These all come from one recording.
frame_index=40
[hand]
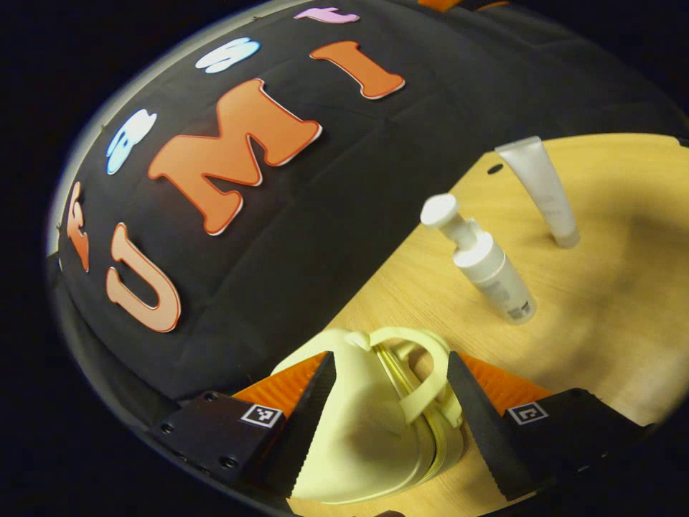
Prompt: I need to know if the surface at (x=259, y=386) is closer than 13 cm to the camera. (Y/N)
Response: Y

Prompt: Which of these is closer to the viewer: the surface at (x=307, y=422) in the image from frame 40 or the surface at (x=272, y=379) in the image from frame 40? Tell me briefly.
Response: the surface at (x=307, y=422) in the image from frame 40

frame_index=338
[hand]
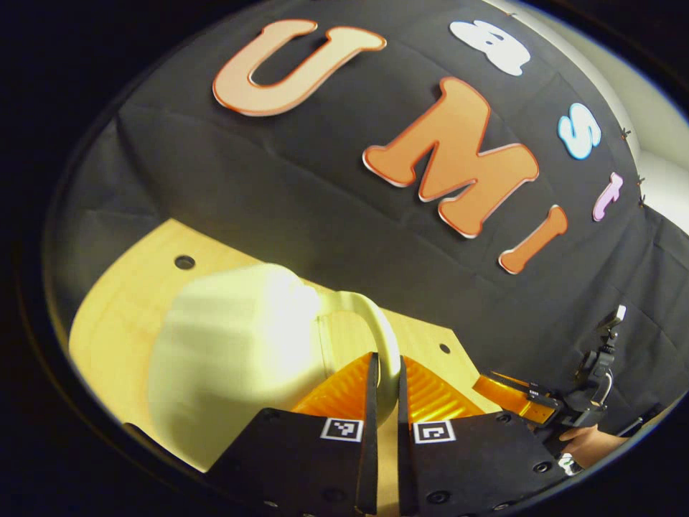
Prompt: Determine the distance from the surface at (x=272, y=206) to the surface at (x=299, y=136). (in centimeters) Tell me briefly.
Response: Straight line: 18.9 cm.

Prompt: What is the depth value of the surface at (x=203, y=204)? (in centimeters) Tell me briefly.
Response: About 48.8 cm.

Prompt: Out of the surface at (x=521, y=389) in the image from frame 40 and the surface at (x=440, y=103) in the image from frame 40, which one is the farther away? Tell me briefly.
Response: Probably the surface at (x=440, y=103) in the image from frame 40.

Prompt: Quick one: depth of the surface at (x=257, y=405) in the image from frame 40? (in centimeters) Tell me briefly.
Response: 7.0 cm.

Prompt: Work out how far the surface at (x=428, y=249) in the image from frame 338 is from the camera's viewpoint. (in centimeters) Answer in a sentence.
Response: Its depth is about 51.8 cm.

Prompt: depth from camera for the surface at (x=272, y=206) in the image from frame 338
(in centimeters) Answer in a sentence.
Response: The surface at (x=272, y=206) in the image from frame 338 sits about 50.4 cm away.

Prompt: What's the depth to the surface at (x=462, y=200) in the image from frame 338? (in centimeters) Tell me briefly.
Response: Roughly 44.2 cm from the viewpoint.

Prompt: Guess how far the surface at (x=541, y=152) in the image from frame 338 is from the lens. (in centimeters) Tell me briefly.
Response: Close to 34.3 cm.

